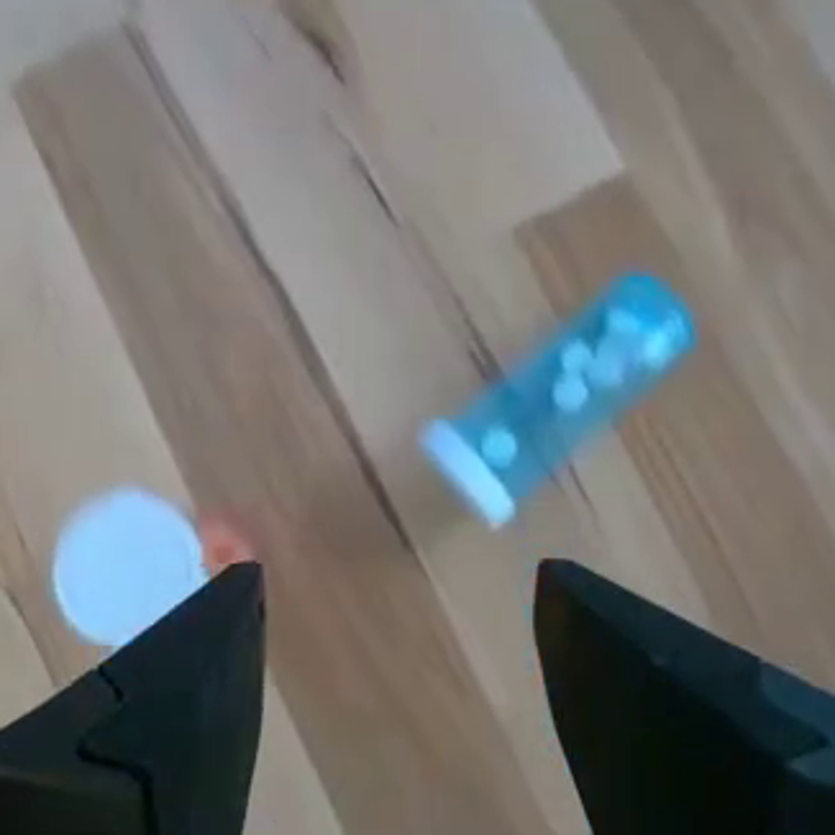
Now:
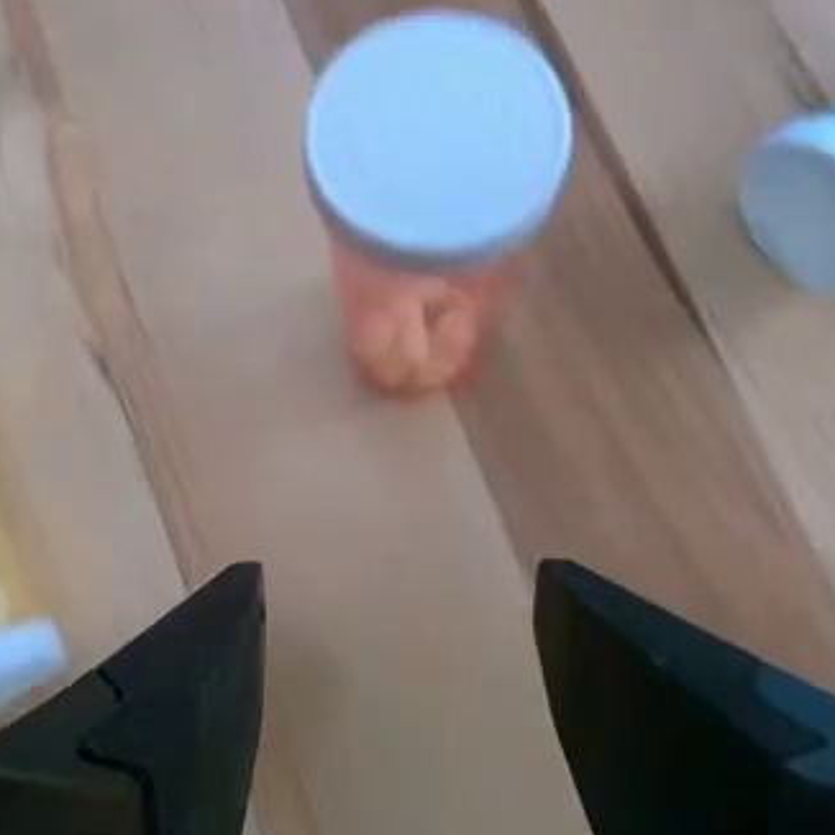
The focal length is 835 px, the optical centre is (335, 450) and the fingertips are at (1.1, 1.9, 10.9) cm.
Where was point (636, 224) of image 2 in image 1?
[364, 473]
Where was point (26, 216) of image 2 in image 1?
out of view
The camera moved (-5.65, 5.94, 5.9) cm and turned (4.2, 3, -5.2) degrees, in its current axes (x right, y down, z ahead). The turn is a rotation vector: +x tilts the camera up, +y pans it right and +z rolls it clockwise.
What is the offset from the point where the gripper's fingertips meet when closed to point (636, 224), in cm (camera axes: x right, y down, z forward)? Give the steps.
Same point in image 1: (364, 473)
Lens distortion: small
With the camera's turn undone = (364, 473) rotated by (-4.2, -3, 5.2) degrees = (315, 535)
Disparity in x = 315 - 636 = -321 px
Pixels from centre = 315 - 335 = -20 px
Depth = (focal length * move right - pixels from centre * move ahead) / disparity = (835 * (-5.65) - (-20) * 5.9) / (-321) = (-4717.75 - (-118)) / (-321) = -4599.75 / (-321) = 14.3 cm
Right of the camera = (x - centre x) * depth / focal length = (636 - 335) * 14.3 / 835 = 5.2 cm
Down from the camera = (y - centre y) * depth / focal length = (224 - 450) * 14.3 / 835 = -3.9 cm
From the fingertips = (right, down, depth) - fingertips = (5.2, -3.9, 14.3) - (1.1, 1.9, 10.9) = (4.1, -5.8, 3.4) cm
Between the fingers? no
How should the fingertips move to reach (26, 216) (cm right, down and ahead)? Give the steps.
Same point in image 1: out of view, so can't triangulate
Estimated depth: about 15.0 cm
Right of the camera = (x - centre x) * depth / focal length = (26 - 335) * 15.0 / 835 = -5.6 cm
Down from the camera = (y - centre y) * depth / focal length = (216 - 450) * 15.0 / 835 = -4.2 cm
From the fingertips = (right, down, depth) - fingertips = (-5.6, -4.2, 15.0) - (1.1, 1.9, 10.9) = (-6.7, -6.1, 4.1) cm
Between the fingers? no
